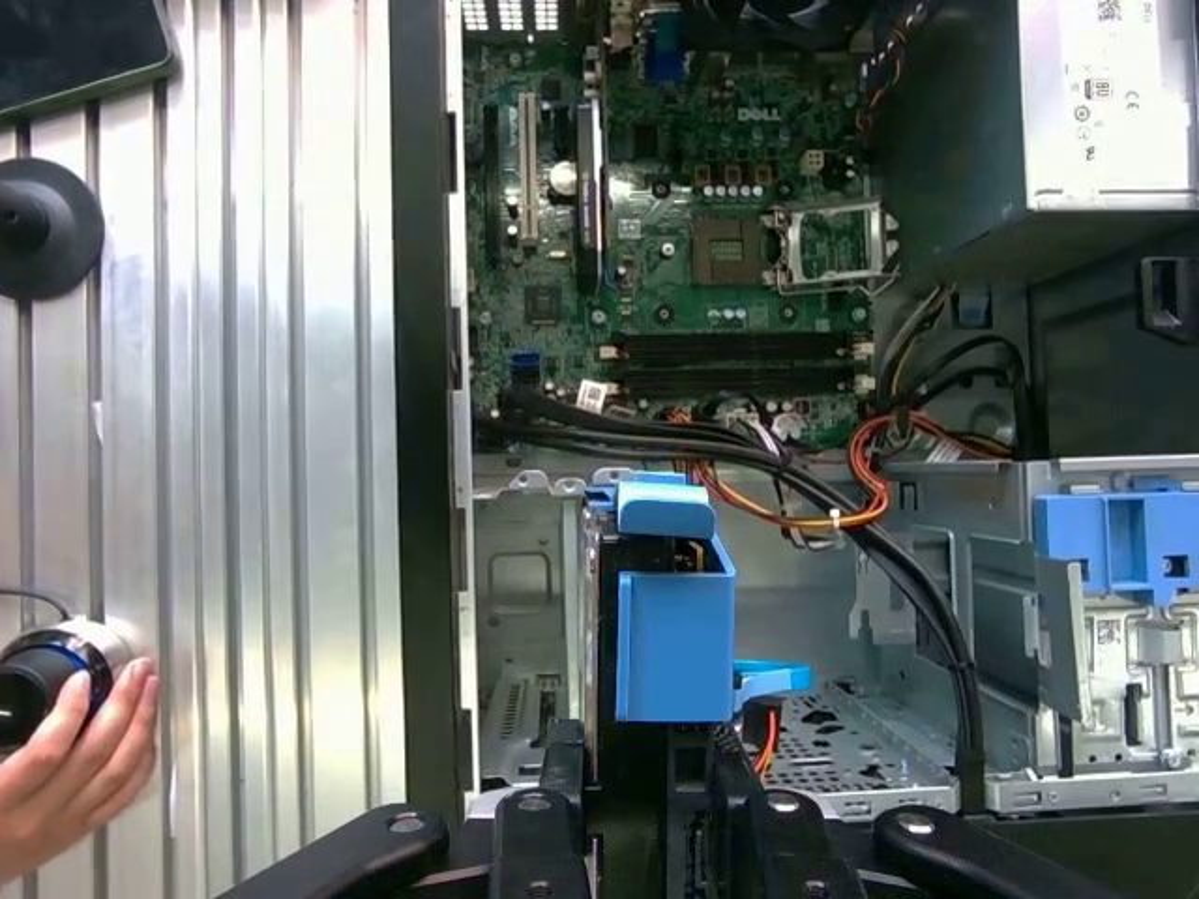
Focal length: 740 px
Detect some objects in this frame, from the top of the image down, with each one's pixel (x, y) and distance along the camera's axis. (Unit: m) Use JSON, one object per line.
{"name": "black round suction cup", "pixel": [51, 223], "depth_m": 0.426}
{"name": "green motherboard", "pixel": [701, 235], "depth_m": 0.439}
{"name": "black RAM module", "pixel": [643, 351], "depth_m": 0.432}
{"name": "black RAM module", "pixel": [673, 383], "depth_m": 0.433}
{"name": "black cable bundle", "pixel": [930, 383], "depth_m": 0.456}
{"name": "black cable bundle", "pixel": [546, 422], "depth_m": 0.374}
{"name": "blue plastic bracket", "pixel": [664, 504], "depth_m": 0.120}
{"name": "blue plastic bracket", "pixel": [1143, 544], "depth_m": 0.290}
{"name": "blue plastic bracket", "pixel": [675, 630], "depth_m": 0.121}
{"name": "blue plastic bracket", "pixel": [759, 678], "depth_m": 0.266}

